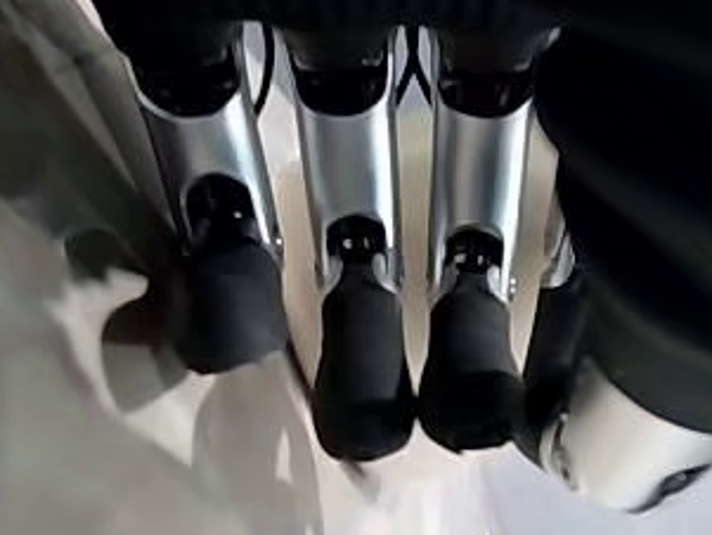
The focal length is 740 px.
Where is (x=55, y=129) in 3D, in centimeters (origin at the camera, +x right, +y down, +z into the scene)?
(-3.3, -1.5, 9.1)

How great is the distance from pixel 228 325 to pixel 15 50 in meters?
0.041

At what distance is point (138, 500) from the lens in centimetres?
8.1

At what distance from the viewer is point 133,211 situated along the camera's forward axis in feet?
0.345

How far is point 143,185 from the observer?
112 mm

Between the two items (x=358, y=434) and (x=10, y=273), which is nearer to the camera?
(x=10, y=273)

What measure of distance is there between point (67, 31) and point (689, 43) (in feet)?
0.259

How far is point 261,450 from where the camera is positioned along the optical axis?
0.120m

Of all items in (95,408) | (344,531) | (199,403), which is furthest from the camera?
(344,531)

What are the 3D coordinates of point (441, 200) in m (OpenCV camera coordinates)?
(0.015, -0.011, 0.130)

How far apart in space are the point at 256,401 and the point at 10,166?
0.057m

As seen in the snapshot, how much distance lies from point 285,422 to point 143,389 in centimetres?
4.9

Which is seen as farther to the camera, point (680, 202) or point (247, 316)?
point (247, 316)

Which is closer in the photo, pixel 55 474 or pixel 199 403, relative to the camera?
pixel 55 474

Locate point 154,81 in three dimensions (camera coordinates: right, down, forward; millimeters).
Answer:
(-26, -24, 107)

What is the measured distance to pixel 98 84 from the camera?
10.6cm

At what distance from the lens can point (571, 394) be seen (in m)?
0.091

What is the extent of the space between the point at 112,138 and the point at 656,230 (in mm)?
74

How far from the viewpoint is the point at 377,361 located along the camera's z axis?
0.398 feet

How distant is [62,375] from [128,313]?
1.8 centimetres

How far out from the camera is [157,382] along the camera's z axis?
3.71 inches

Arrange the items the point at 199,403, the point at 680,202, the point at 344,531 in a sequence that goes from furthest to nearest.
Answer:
the point at 344,531 → the point at 199,403 → the point at 680,202

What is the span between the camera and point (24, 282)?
7.6 centimetres
